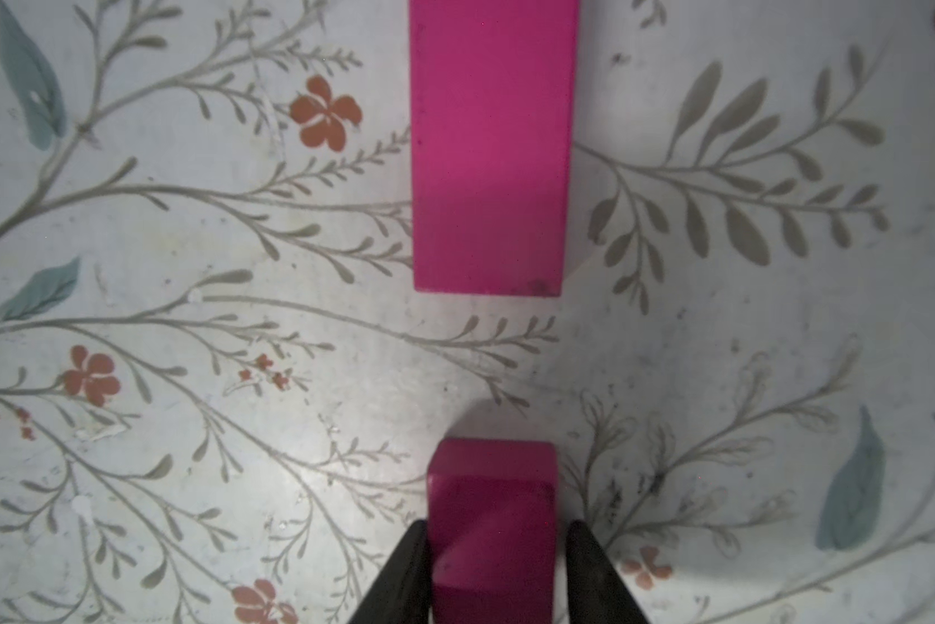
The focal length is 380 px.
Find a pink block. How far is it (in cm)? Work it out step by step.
Pixel: (490, 50)
Edge pixels: (412, 147), (569, 147)
Apparent span = 569 - 412 = 157 px
Real span ≈ 2.8 cm
Distance from the camera = focal length * real span / apparent span = 380 * 2.8 / 157 = 6.8 cm
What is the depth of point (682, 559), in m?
0.097
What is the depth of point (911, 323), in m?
0.081
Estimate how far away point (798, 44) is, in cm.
7.3
